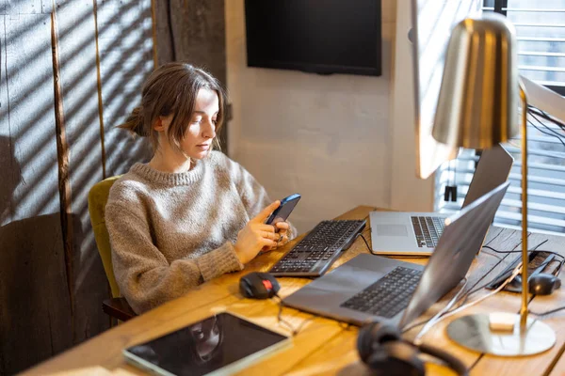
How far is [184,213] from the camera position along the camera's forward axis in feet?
6.64

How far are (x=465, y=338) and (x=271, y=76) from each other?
167 cm

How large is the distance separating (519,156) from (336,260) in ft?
3.56

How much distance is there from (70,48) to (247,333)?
121cm

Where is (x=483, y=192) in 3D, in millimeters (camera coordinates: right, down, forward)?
(460, 10, 1673)

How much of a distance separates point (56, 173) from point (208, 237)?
22.0 inches

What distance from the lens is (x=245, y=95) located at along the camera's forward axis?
2.97 m

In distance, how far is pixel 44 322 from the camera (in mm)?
2279

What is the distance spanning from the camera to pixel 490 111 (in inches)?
48.4

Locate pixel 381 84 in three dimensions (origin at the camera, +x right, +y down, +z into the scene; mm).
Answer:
(360, -377, 2646)

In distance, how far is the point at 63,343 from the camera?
235 cm

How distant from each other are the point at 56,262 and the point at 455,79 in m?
1.51

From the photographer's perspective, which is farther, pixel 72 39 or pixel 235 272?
pixel 72 39

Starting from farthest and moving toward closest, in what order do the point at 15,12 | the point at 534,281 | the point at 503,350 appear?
the point at 15,12, the point at 534,281, the point at 503,350

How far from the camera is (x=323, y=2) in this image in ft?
8.66

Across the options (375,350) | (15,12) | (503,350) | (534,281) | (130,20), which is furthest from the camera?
(130,20)

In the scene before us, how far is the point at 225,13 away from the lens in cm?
288

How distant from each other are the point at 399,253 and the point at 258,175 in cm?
121

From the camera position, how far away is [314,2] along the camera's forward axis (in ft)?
8.73

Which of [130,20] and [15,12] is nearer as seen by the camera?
[15,12]

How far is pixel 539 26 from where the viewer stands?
97.4 inches

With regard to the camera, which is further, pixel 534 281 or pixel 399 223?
pixel 399 223

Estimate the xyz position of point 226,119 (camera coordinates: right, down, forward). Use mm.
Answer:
(-225, -275, 2939)
